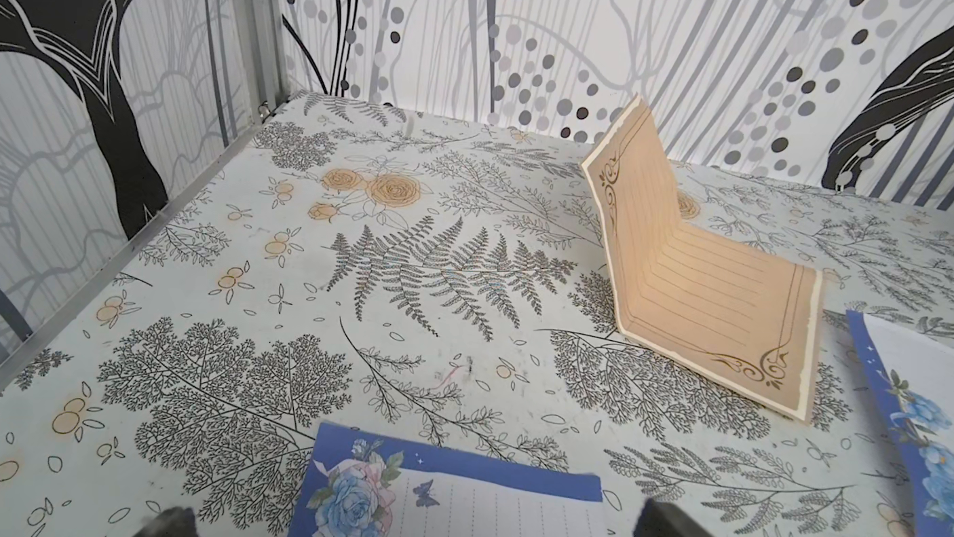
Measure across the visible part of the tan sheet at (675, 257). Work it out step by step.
Real span ≈ 16.4 cm
Opposite edges: (582, 166), (811, 392)
Span in pixels = √((811 − 582)² + (392 − 166)²) = 322 px
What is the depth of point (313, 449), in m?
0.201
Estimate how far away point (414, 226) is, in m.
0.319
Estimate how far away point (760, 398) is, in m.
0.231
